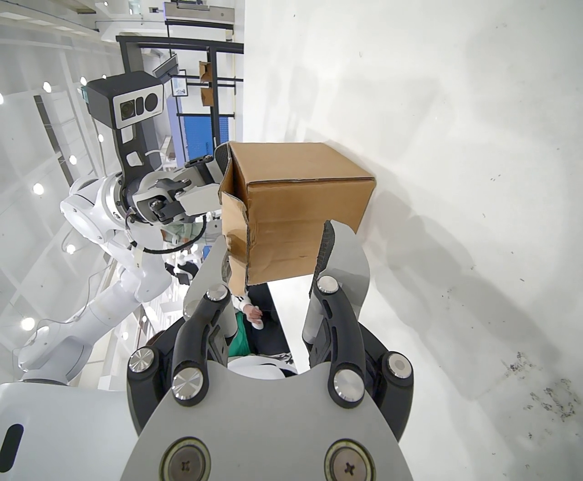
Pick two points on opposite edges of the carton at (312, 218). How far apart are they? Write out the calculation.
Real span ≈ 9.4 cm
Endpoints: (222, 218), (362, 218)
Span in the image = 362 - 222 = 140 px
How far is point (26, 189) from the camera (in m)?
3.147
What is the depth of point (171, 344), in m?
0.079
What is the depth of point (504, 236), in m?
0.071
